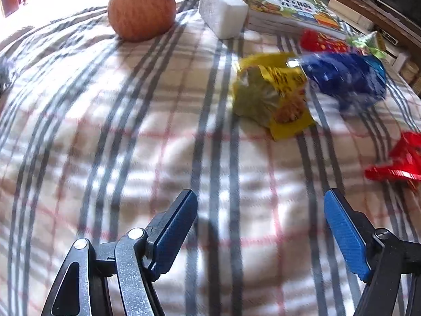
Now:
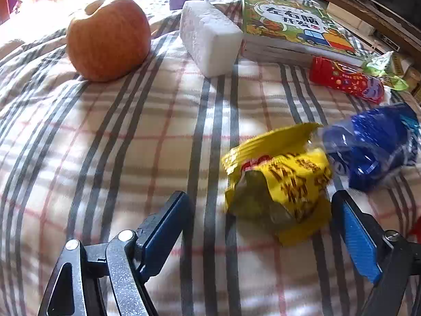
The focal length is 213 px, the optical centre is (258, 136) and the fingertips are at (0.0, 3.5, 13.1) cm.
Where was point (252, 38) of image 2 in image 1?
[255, 13]
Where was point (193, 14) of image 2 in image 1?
out of view
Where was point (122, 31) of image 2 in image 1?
[157, 0]
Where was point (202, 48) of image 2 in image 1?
[217, 16]
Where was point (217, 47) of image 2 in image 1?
[229, 16]
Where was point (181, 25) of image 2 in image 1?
[201, 2]
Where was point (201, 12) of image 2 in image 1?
out of view
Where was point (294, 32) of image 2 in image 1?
[289, 12]
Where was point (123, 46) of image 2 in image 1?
[157, 11]
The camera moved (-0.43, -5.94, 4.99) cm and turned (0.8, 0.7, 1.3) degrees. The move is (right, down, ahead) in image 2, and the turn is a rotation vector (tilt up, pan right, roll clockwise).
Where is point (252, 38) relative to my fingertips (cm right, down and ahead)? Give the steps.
Same point in image 1: (255, 13)
Lens distortion: too large to triangulate
Depth by eye ≈ 21.2 cm
Right of the camera ≈ -0.6 cm
Down from the camera ≈ -10.5 cm
From the fingertips = (right, down, depth) - fingertips = (-0.6, -10.5, 21.2) - (0.0, 3.5, 13.1) = (-0.6, -14.0, 8.1) cm
If I closed now, would that point be between the fingertips? no
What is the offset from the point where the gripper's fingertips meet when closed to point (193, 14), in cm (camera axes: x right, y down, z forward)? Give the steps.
Same point in image 1: out of view, so can't triangulate
Depth by eye ≈ 16.5 cm
Right of the camera ≈ -6.0 cm
Down from the camera ≈ -11.1 cm
From the fingertips = (right, down, depth) - fingertips = (-6.0, -11.1, 16.5) - (0.0, 3.5, 13.1) = (-6.0, -14.6, 3.4) cm
If I closed now, would that point be between the fingertips? no
